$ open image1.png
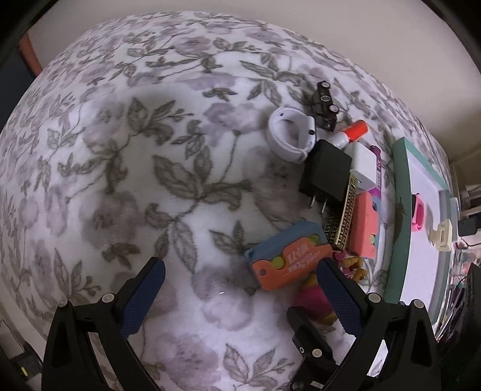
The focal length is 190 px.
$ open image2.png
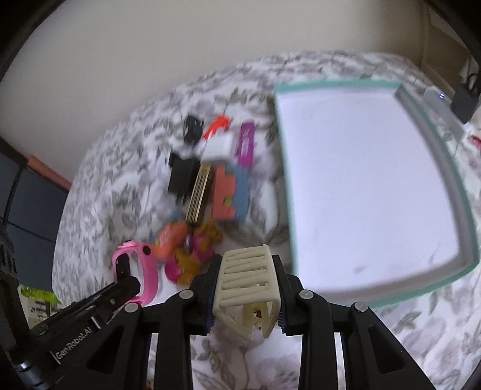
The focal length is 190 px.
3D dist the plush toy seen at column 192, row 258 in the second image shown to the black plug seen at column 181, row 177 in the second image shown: 11 cm.
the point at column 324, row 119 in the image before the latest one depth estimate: 18 cm.
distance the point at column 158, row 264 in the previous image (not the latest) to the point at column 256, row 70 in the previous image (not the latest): 25 cm.
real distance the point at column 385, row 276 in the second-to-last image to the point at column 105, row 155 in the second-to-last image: 36 cm.
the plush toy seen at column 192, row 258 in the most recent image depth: 19 cm.
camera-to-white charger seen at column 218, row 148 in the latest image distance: 23 cm.
